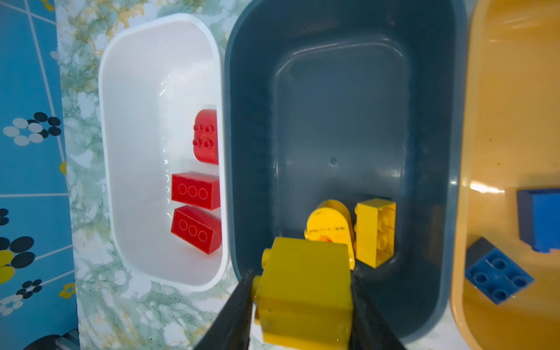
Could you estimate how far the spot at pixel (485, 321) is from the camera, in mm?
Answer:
147 mm
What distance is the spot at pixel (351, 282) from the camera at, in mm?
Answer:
84 mm
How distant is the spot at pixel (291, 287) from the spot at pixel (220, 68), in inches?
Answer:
6.3 in
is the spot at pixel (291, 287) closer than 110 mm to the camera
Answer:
yes
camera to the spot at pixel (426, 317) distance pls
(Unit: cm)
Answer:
13.0 cm
